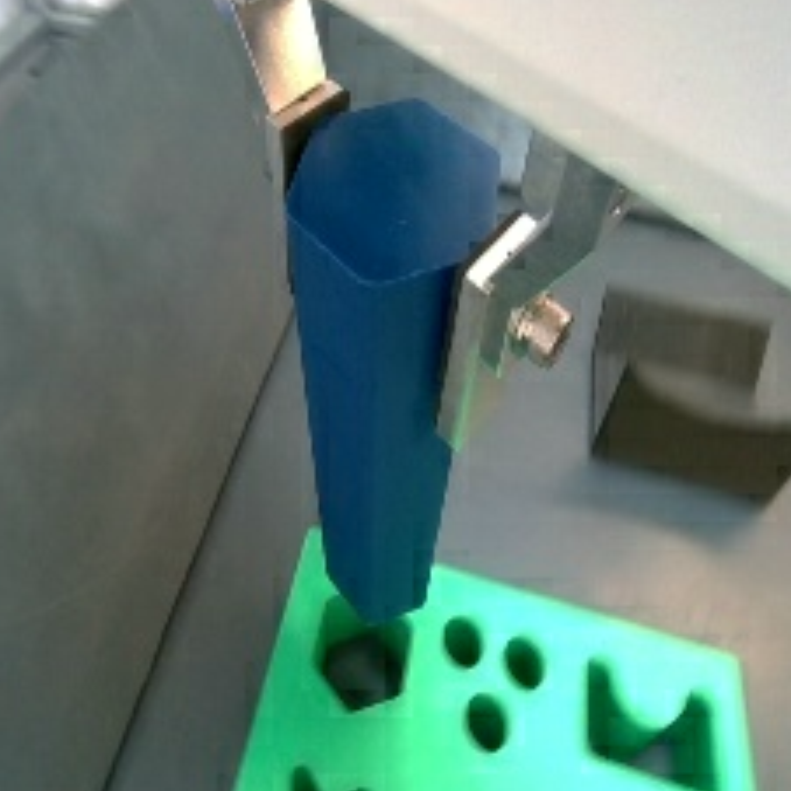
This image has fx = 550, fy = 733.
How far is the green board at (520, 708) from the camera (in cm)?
27.2
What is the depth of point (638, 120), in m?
0.07
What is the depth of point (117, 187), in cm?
35.3
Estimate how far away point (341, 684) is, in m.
0.32
